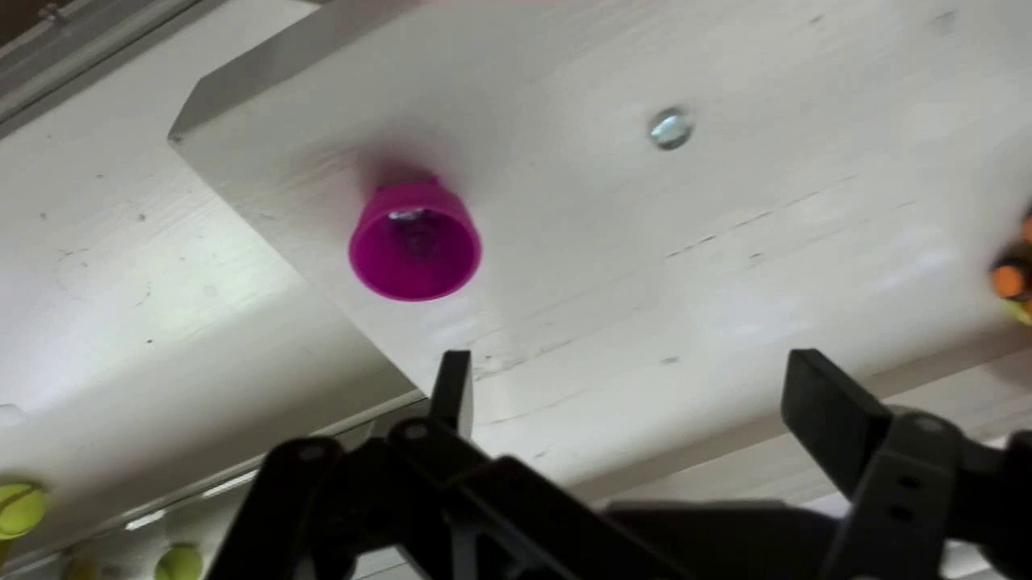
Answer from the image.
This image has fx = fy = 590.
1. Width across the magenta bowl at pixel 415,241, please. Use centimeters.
5.3 cm.
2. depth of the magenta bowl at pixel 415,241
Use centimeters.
27.6 cm.
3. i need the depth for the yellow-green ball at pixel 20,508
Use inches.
27.8 in.
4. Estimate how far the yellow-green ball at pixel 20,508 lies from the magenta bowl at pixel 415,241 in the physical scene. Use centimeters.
75.0 cm.
